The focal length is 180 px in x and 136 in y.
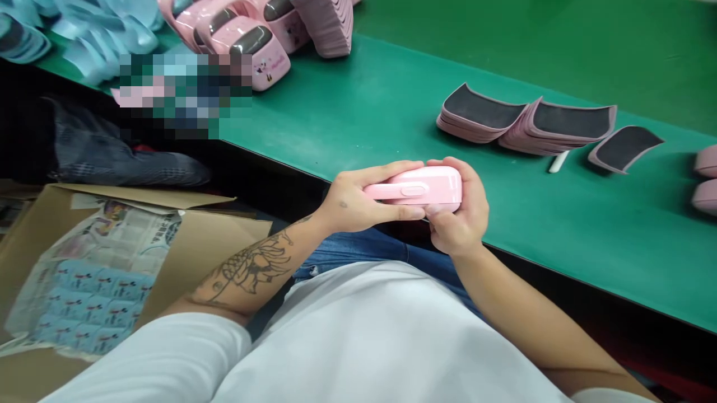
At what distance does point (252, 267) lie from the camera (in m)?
0.22

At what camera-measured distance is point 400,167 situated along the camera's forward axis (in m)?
0.19

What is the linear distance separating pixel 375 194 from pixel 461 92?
10.37 inches

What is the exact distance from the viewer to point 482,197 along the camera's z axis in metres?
0.19

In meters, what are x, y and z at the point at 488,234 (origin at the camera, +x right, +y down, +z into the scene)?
(0.212, 0.070, 0.287)

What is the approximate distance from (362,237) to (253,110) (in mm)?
412

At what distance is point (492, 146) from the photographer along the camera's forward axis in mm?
305

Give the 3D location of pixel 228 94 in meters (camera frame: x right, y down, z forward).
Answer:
(-0.255, -0.280, 0.345)

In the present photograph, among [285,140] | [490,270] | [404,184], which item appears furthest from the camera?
[285,140]

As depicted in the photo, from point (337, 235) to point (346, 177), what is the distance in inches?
10.38

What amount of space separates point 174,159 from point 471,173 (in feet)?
2.62

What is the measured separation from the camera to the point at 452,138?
1.017 ft

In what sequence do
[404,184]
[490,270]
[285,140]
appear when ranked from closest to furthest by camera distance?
1. [404,184]
2. [490,270]
3. [285,140]

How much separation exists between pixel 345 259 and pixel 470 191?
306mm

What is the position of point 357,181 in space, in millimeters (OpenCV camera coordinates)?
(-1, -29, 190)

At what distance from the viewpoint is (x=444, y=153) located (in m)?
0.31

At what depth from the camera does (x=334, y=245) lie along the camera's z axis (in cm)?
40.3

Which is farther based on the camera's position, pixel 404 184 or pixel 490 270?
pixel 490 270

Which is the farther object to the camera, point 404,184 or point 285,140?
point 285,140

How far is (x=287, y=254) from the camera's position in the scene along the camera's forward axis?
222mm

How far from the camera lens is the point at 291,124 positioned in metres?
0.33

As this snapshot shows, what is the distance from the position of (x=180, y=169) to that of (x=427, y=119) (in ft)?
2.33
